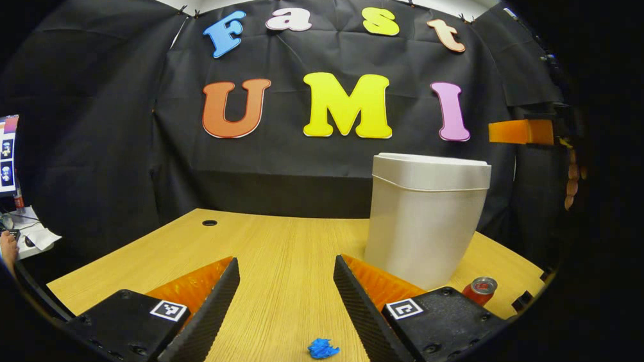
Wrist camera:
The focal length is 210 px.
In camera coordinates, the spot at pixel column 274, row 177 has a depth of 27.6 in.
The real-world distance between the spot at pixel column 276, row 115 and the white bin near column 423, row 222 is approximately 24.9 in.
The segment joining the spot at pixel column 274, row 177 and the wooden table near column 279, row 248 has a length of 12.5 in.
Of the pair the wooden table near column 279, row 248 and the white bin near column 423, row 222, the one farther out is the wooden table.
